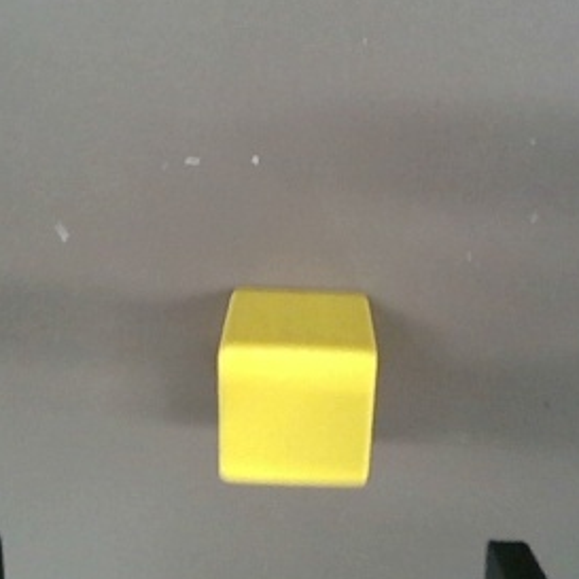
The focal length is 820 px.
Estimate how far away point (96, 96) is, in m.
0.276
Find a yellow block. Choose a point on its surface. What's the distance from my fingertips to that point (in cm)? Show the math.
Where the fingertips would meet: at (252, 561), depth ≈ 16.4 cm
Yellow block: at (297, 348), depth ≈ 26.1 cm
Ahead = object depth - fingertip depth = 26.1 - 16.4 = 9.7 cm
Right of the fingertips ≈ 0.8 cm
Down from the fingertips ≈ -3.2 cm
Total distance = √(ahead² + right² + down²) = √(9.7² + 0.8² + (-3.2)²) = 10.2 cm
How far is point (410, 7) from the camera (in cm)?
26.5
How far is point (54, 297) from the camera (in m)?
0.302
